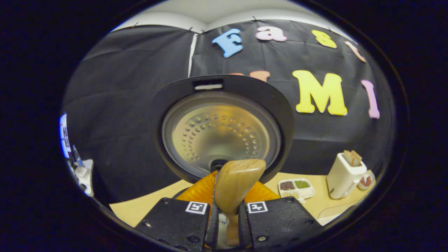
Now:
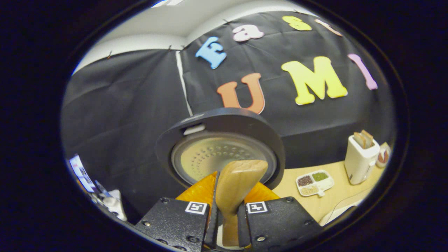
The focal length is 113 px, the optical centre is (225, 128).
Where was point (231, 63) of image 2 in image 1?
[245, 57]
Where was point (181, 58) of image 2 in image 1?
[197, 41]
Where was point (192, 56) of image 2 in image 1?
[209, 41]
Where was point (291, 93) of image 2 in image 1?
[294, 99]
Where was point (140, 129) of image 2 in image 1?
[132, 99]
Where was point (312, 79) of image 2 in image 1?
[317, 92]
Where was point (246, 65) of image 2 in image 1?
[258, 62]
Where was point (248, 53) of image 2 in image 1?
[265, 52]
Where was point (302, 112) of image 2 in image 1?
[298, 119]
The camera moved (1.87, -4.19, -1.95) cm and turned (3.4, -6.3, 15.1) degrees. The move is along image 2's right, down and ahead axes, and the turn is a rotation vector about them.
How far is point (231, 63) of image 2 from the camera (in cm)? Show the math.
Same point in image 1: (245, 57)
Lens distortion: too large to triangulate
Depth by eye ≈ 70.1 cm
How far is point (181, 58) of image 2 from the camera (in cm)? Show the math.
Same point in image 1: (197, 41)
Lens distortion: too large to triangulate
Depth by eye ≈ 91.5 cm
